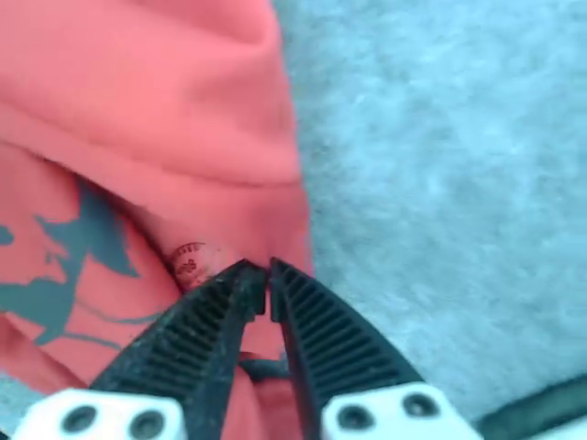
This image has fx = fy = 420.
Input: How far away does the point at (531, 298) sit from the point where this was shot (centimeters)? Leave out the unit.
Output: 16.6
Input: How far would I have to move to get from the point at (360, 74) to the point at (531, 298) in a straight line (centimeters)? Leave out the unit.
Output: 11.3
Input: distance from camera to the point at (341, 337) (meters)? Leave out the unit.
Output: 0.096
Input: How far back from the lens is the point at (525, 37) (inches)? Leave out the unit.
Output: 4.8
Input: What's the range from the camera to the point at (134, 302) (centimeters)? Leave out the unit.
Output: 13.2
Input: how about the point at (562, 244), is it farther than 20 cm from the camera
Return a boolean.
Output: false
